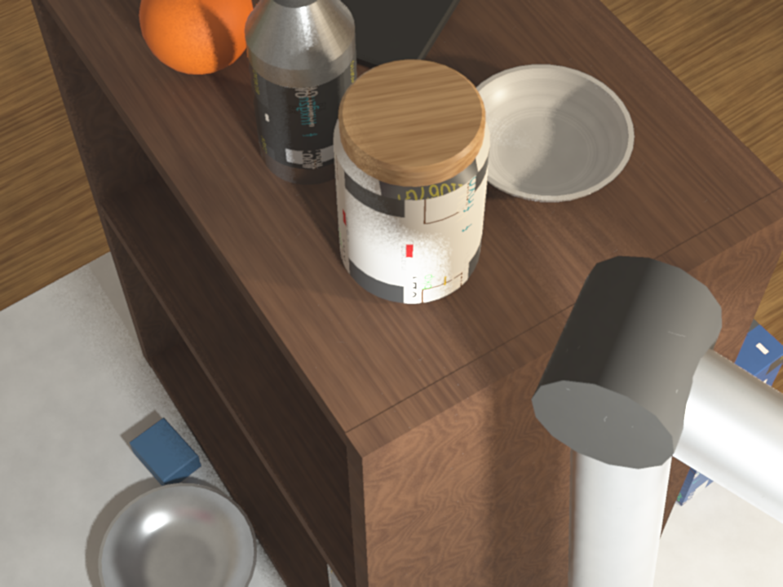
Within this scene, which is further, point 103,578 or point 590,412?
point 103,578

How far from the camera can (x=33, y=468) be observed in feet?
4.148

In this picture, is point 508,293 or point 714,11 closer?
point 508,293

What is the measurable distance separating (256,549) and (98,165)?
14.61 inches

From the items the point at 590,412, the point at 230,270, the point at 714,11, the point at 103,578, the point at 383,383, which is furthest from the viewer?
the point at 714,11

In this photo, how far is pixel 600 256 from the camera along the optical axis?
0.755 m

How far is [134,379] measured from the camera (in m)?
1.316

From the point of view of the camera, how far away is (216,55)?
2.614ft

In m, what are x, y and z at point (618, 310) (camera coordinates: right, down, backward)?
(0.090, 0.007, -0.531)

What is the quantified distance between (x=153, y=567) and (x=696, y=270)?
650 millimetres

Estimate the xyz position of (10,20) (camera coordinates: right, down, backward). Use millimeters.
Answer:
(-696, -498, -2432)

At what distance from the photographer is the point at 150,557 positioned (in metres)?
1.211

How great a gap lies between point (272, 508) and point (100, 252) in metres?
1.030

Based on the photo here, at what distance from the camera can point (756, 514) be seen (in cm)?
123.6

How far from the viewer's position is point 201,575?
1202mm

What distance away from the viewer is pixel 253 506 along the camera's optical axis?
4.016 ft

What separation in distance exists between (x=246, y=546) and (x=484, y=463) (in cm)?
46.3

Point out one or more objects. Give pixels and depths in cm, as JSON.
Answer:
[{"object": "block", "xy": [165, 453], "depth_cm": 124.3}, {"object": "bowl", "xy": [554, 133], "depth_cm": 79.9}]
